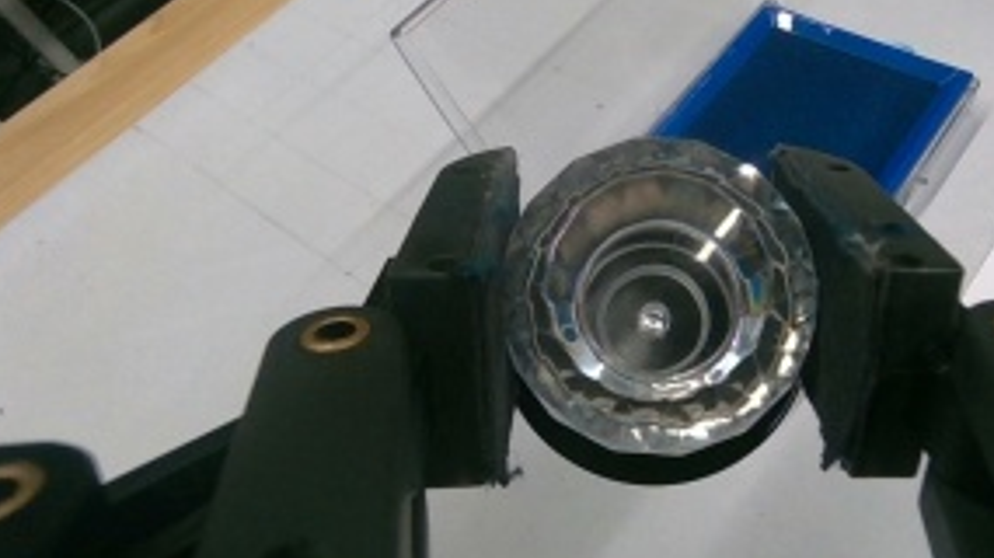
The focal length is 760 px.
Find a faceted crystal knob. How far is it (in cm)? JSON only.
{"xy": [660, 280], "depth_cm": 9.4}
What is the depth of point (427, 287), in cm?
8.0
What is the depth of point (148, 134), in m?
0.34
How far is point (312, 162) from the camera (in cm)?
31.0
